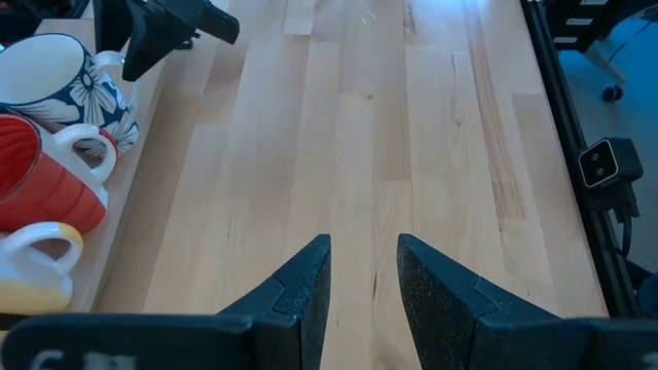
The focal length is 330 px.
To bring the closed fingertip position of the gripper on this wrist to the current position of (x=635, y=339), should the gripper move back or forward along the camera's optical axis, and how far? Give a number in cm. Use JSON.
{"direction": "back", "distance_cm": 7.5}

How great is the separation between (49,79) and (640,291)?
0.600 m

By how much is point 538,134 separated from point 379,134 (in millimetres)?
204

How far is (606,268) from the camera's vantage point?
0.348 m

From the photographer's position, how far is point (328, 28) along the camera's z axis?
0.516m

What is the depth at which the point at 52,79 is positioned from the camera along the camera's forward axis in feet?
0.929

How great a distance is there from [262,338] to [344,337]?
0.316 meters

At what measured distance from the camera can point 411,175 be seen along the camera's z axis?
1.321 ft

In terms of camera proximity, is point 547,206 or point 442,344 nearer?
point 442,344

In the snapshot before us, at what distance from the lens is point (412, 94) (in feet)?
1.498

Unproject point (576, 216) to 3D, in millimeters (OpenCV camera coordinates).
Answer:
(279, 32, 377)

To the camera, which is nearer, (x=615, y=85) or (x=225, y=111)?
(x=225, y=111)

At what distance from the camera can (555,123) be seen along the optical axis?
17.25 inches

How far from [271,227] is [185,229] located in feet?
0.325

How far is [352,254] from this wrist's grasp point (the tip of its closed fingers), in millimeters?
258

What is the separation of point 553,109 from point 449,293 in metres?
0.483

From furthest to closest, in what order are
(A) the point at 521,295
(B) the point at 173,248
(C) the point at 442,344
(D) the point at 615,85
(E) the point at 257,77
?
(D) the point at 615,85 > (E) the point at 257,77 > (B) the point at 173,248 > (A) the point at 521,295 > (C) the point at 442,344

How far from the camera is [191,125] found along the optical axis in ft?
1.450

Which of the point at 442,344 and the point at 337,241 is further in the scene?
the point at 337,241

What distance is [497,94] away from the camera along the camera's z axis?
0.454 meters

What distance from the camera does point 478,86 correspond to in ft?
1.510

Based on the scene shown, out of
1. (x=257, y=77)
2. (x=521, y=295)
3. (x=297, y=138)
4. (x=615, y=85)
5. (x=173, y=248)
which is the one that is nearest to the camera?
(x=521, y=295)

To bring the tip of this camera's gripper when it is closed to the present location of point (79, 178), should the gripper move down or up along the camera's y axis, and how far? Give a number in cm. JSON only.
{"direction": "up", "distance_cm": 2.8}

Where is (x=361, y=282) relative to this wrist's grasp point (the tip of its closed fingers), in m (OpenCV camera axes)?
(0.021, 0.079, 0.239)

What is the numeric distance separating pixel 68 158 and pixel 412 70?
0.417 metres

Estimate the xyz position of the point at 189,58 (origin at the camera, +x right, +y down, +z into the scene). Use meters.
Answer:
(-0.214, -0.196, 0.496)

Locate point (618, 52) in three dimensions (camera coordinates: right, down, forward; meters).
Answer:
(1.437, -0.680, 1.654)
